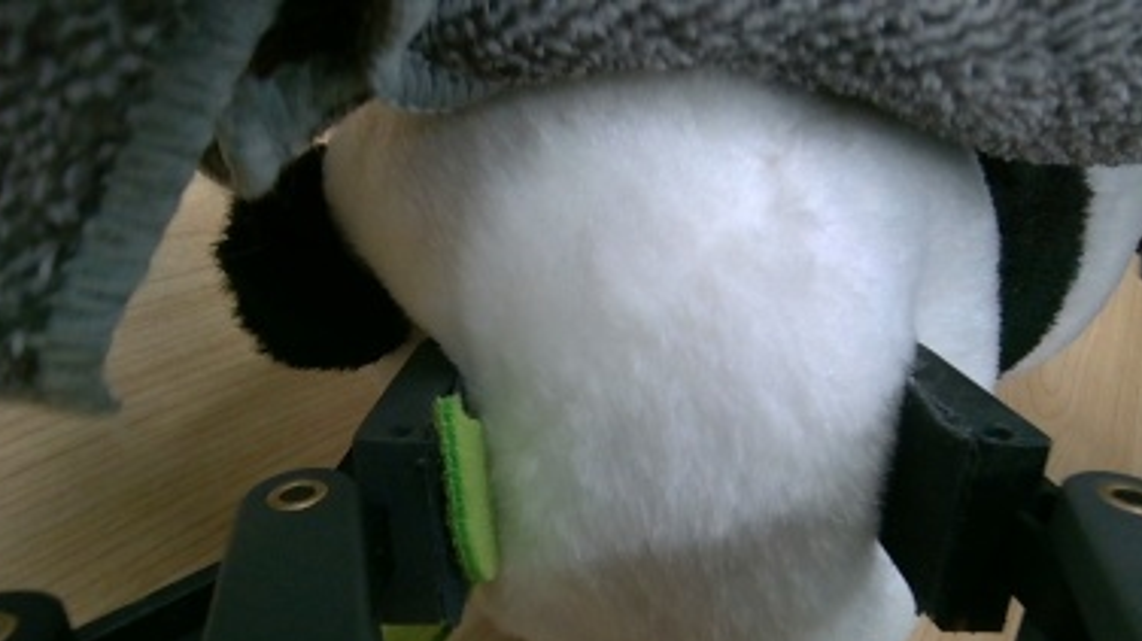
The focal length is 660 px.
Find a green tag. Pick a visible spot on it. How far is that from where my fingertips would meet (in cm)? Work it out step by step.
Where the fingertips would meet: at (658, 402), depth ≈ 11.2 cm
Green tag: at (466, 484), depth ≈ 8.3 cm
Ahead = object depth - fingertip depth = 8.3 - 11.2 = -2.9 cm
Right of the fingertips ≈ -2.7 cm
Down from the fingertips ≈ 0.9 cm
Distance = √(ahead² + right² + down²) = √((-2.9)² + (-2.7)² + 0.9²) = 4.1 cm
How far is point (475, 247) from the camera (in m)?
0.099
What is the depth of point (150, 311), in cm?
14.5
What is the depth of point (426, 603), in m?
0.082
